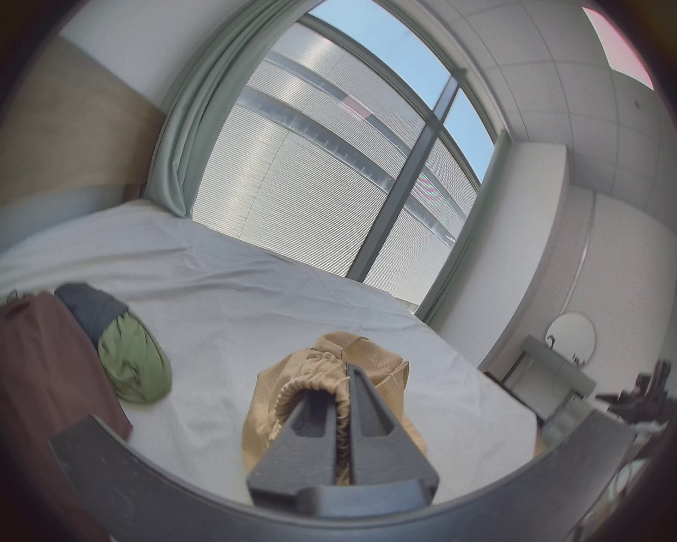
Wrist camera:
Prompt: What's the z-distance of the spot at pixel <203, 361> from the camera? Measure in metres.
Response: That's 0.255 metres.

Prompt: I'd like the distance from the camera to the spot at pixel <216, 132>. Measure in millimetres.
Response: Its depth is about 703 millimetres.

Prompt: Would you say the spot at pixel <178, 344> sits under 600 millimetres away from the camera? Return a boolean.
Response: True

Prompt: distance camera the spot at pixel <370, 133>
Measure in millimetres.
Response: Somewhere near 1183 millimetres.

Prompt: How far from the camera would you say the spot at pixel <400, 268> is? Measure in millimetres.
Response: The depth is 1692 millimetres.

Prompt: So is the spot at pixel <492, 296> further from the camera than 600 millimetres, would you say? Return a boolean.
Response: True

